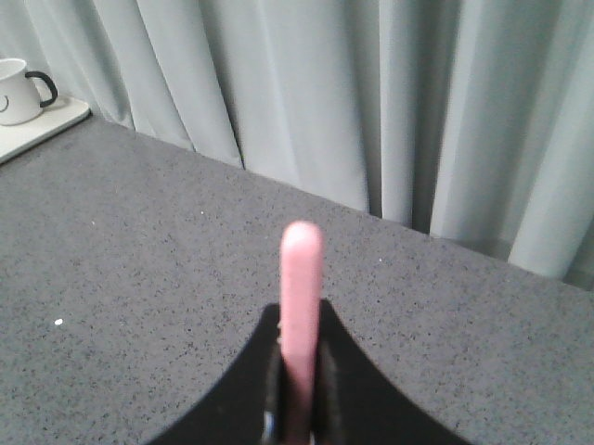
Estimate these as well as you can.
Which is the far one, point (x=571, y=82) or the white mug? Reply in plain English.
The white mug, it's more distant.
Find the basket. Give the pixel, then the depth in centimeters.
I can't tell, because I don't see any basket.
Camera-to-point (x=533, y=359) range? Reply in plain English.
Point (x=533, y=359) sits about 39.6 cm away.
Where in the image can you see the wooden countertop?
I don't see the wooden countertop anywhere in the frame.
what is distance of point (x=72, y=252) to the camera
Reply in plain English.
I'd say 54.5 cm.
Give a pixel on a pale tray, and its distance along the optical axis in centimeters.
(x=42, y=127), 76.7 cm
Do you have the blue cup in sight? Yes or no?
no
